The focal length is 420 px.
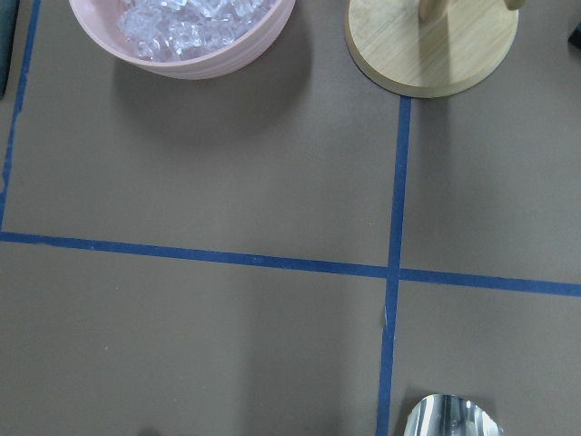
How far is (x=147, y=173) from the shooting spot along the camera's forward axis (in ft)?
1.358

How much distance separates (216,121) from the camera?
1.339 feet

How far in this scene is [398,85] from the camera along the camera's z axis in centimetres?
37.5

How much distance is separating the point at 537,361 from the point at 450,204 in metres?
0.144

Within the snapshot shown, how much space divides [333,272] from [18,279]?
0.318 metres

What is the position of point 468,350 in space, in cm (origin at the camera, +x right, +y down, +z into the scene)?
(14.7, 11.1, 34.7)

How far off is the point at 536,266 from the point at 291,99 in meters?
0.259

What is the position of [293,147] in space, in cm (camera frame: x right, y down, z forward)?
(0.2, -6.5, 39.3)

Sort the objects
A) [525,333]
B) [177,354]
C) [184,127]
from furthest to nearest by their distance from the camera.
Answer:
[184,127], [177,354], [525,333]

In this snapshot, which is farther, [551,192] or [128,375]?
[128,375]

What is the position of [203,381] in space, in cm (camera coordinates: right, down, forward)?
(-8.0, 15.0, 38.1)

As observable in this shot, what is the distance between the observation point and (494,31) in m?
0.363

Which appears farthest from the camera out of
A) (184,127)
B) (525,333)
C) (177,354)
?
(184,127)

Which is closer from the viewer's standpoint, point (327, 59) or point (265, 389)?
point (265, 389)

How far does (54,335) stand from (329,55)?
380mm

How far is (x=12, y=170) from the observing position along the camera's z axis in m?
0.440

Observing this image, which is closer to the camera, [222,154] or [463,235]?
[463,235]

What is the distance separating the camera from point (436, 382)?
34.9 centimetres

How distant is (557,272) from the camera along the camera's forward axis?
34.3 cm

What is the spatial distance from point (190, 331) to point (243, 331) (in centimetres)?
5.1

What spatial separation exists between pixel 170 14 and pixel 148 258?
0.222m

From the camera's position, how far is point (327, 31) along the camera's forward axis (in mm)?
401

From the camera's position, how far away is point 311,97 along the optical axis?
0.395 metres
